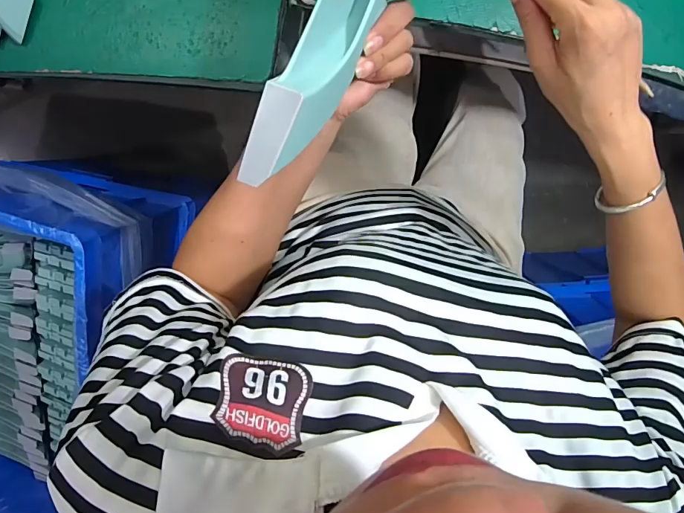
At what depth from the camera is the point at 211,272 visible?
37.4cm

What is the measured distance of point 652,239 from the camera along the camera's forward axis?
28.8 cm

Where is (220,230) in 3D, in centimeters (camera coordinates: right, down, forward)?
(-10.0, -2.0, 36.9)

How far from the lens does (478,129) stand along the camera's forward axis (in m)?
0.644

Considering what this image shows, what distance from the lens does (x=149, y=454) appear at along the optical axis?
17.6cm

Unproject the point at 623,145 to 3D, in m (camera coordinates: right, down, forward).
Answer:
(0.186, -0.066, 0.252)

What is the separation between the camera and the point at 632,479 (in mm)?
203

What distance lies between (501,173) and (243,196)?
0.419 metres

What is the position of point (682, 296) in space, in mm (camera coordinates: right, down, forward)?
(288, 45, 308)

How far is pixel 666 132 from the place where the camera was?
97.8 centimetres

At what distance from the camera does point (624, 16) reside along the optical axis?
8.18 inches

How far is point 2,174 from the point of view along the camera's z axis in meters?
0.619

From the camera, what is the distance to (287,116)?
9.18 inches
